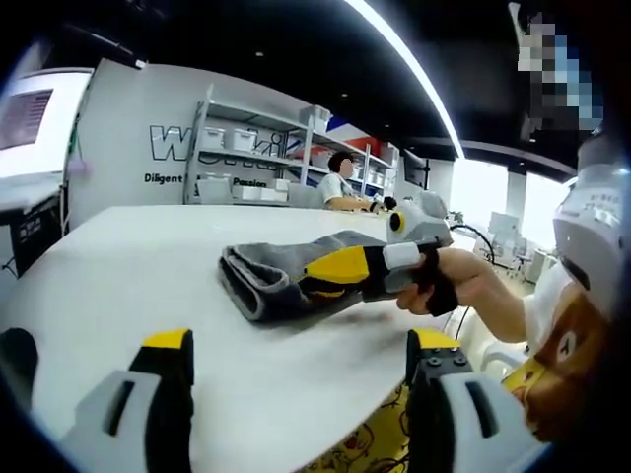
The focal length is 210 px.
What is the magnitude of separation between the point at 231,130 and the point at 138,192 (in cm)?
137.4

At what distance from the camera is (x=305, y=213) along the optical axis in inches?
50.53

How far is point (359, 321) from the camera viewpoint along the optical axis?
22.7cm

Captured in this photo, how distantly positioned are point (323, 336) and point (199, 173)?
269.1cm

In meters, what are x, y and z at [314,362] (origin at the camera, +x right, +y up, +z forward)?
(0.002, -0.106, 0.157)

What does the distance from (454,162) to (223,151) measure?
5.566 meters

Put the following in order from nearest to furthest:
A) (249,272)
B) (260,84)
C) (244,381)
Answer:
1. (244,381)
2. (249,272)
3. (260,84)

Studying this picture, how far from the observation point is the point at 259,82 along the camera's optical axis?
2.496 metres

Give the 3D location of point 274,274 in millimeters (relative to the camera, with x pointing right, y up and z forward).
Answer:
(-37, -36, 204)

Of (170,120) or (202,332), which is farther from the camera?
(170,120)

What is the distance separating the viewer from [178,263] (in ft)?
0.996

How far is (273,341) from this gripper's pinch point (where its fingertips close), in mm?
78

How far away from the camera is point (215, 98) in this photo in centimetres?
213.4

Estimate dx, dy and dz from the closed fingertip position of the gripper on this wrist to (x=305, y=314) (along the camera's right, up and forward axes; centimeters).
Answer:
(-0.5, -3.8, 10.5)

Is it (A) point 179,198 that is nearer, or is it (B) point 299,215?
(B) point 299,215

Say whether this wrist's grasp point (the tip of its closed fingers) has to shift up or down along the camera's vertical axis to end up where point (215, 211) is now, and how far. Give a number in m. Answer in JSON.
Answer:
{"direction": "up", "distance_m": 0.184}

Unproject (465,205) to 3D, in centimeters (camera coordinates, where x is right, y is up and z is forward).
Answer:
(399.2, 85.9, 428.4)

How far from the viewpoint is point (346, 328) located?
0.696ft

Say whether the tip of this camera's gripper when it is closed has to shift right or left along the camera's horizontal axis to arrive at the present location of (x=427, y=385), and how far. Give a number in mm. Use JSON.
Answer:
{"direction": "right", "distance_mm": 49}

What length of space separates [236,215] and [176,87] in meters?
2.425

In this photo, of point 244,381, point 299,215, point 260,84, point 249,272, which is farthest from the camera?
point 260,84

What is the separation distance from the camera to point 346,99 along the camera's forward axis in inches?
132.47

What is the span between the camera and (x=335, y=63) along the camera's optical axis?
89.59 inches

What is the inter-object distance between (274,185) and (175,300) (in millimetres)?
2698

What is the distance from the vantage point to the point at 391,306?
267 mm

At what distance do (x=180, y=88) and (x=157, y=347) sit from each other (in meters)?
3.045

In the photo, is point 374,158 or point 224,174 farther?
point 374,158
